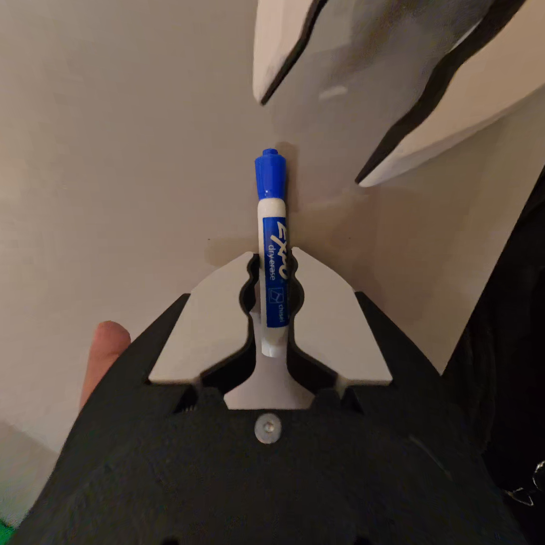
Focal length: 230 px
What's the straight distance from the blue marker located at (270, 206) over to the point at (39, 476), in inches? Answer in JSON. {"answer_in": 11.2}
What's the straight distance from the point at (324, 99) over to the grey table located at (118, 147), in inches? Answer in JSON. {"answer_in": 5.5}
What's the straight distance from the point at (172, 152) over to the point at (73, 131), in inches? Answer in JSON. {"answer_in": 2.9}
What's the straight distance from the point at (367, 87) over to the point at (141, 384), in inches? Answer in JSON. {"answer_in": 7.1}
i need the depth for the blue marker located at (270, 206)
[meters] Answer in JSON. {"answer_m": 0.129}
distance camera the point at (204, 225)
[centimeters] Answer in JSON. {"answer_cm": 15.3}
